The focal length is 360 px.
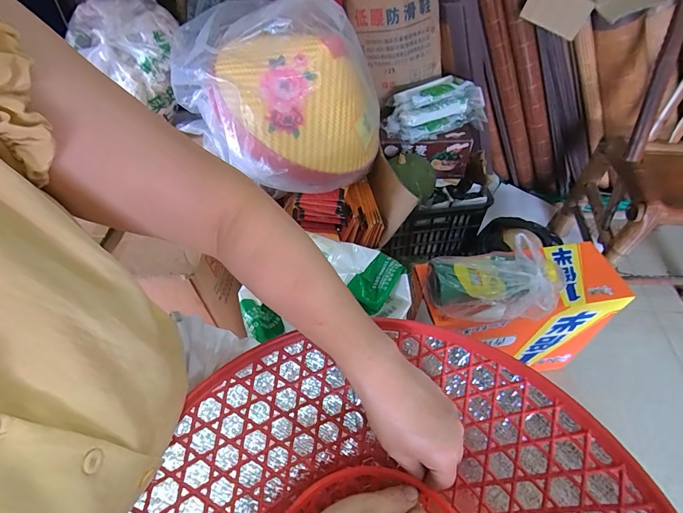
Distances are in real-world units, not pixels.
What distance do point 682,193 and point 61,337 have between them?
1415 mm

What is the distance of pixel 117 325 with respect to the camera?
8.95 inches

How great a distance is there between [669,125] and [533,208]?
18.14 inches

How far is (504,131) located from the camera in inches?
51.86

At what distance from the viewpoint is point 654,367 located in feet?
3.211

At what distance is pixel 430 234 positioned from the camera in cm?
109.6

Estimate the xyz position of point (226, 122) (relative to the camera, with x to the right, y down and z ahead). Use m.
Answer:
(-0.226, -0.263, 0.705)

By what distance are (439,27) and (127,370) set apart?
1107mm

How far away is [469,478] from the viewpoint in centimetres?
32.8

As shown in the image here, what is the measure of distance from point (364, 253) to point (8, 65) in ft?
1.854

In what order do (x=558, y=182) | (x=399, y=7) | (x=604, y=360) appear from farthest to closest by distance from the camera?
(x=558, y=182)
(x=604, y=360)
(x=399, y=7)

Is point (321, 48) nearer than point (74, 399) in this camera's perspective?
No

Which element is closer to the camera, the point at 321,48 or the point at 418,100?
the point at 321,48

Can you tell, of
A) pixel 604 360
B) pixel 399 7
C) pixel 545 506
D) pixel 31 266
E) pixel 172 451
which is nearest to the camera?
pixel 31 266

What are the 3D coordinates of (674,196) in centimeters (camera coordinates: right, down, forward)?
(93.9, -16.8, 101.0)

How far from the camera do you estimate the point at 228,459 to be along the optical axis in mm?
336

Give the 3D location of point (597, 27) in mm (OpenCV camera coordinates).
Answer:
(739, -661, 1036)

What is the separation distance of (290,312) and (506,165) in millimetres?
1374

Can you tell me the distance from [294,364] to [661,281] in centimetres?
121.1

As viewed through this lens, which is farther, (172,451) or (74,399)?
(172,451)

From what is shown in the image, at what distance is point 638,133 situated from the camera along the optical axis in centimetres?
97.1

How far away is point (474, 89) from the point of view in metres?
1.007

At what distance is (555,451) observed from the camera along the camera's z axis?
0.297 m
